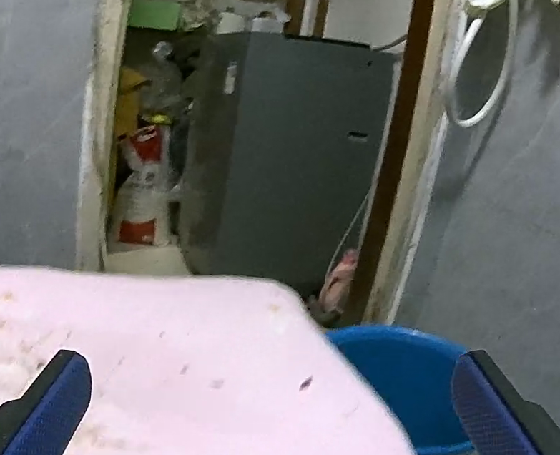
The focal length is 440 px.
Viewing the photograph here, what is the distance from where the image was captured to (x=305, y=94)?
120.6cm

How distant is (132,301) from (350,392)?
23.0cm

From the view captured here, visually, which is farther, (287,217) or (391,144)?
(287,217)

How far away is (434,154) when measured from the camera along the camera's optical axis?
973mm

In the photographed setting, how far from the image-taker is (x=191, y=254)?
1.541 meters

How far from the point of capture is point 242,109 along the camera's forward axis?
1.152m

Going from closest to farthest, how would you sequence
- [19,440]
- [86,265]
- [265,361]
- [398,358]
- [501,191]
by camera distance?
[19,440], [265,361], [398,358], [86,265], [501,191]

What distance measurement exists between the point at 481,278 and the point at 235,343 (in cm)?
75.7

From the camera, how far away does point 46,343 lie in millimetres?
329

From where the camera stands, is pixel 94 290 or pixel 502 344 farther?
pixel 502 344

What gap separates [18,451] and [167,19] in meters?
1.897

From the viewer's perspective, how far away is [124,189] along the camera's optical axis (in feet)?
5.407

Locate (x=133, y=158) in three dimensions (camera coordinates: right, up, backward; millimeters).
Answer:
(-565, 267, -1618)

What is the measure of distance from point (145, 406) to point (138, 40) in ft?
5.499

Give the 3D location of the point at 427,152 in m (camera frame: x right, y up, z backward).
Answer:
(0.344, 0.174, -0.973)

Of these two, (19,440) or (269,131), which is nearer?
(19,440)

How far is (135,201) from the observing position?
65.17 inches

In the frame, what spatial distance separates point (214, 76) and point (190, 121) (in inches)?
12.55

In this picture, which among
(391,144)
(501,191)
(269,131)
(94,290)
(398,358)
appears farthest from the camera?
(269,131)

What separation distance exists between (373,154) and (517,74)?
596mm

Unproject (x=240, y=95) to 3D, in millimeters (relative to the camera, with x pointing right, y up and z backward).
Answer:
(-104, 353, -1137)

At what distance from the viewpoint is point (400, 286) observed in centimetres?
108.6

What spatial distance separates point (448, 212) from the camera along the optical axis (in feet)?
3.402
